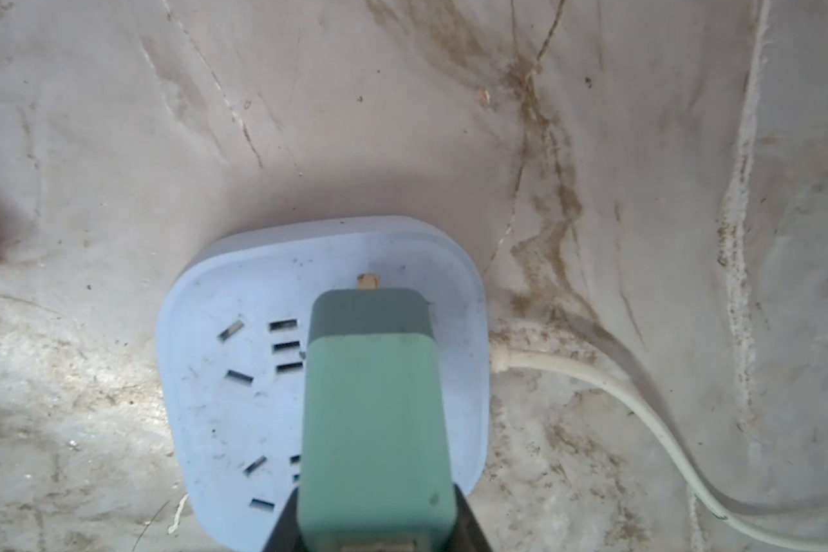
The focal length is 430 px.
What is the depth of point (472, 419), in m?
0.145
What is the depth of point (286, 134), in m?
0.138
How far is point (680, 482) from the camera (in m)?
0.203
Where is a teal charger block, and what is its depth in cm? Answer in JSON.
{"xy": [375, 499], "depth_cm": 6.8}
